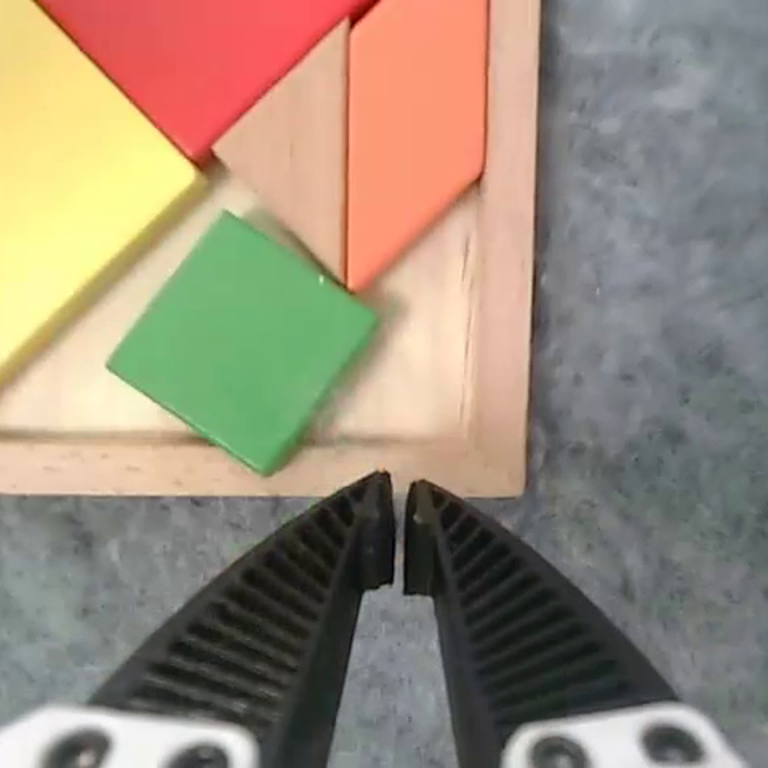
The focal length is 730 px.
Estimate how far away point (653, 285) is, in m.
0.15
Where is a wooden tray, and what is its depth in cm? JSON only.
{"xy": [432, 407], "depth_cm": 14.6}
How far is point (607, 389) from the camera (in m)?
0.15
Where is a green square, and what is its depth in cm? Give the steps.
Position in the image: (244, 340)
Edge pixels: (187, 422), (302, 258)
Apparent span = sqrt((302 - 187)**2 + (422 - 258)**2) = 200 px
Real span ~ 3.7 cm
Depth = focal length * real span / apparent span = 730 * 3.7 / 200 = 13.5 cm
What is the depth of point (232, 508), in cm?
14.7
